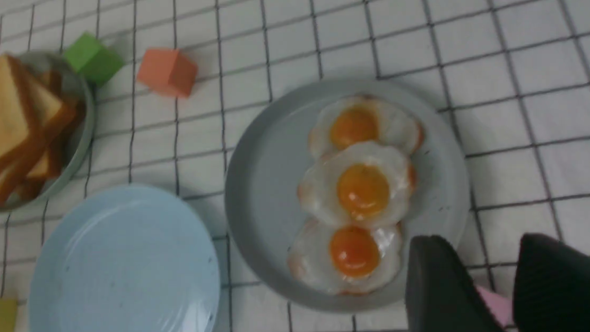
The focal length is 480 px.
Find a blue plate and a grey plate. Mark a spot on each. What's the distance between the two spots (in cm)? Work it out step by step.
Blue plate: pixel (126, 280), depth ≈ 41.3 cm
Grey plate: pixel (272, 159), depth ≈ 39.7 cm
Gap in the image plane ≈ 16.2 cm
Depth gap = 41.3 - 39.7 = 1.6 cm
Distance = √(gap in the image plane² + depth gap²) = √(16.2² + 1.6²) = 16.3 cm
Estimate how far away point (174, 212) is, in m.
0.411
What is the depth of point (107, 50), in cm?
47.9
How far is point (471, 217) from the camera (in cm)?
33.2
